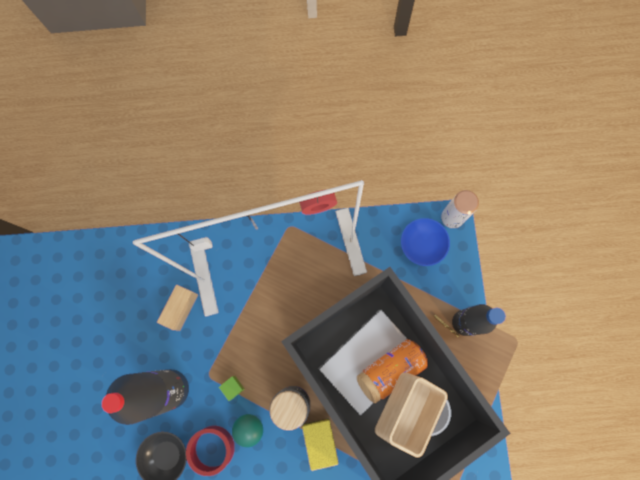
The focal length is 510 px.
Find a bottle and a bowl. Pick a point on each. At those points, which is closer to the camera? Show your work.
Bottle: pixel (145, 395), depth ≈ 90.2 cm
Bowl: pixel (425, 242), depth ≈ 119.8 cm
Depths: 90.2 < 119.8
Answer: bottle
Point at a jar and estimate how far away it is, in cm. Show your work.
Location: (391, 370)
Edge pixels: (362, 391), (421, 349)
Size in pixels = √((421 − 362)² + (391 − 349)²) = 72 px
True size ≈ 14.3 cm
Depth = focal length × true size / size in pixels = 510 × 14.3 / 72 = 101.3 cm
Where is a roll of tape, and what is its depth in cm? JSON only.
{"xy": [325, 200], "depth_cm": 82.4}
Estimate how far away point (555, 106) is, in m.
2.03
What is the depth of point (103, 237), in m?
1.22
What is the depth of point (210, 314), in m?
1.17
